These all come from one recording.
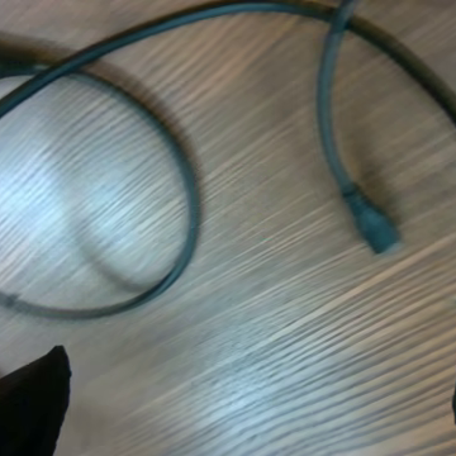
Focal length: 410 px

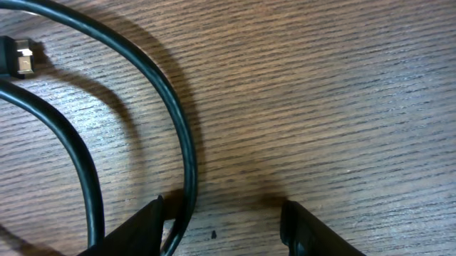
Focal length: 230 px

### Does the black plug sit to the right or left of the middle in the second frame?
left

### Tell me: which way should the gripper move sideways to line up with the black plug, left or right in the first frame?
right

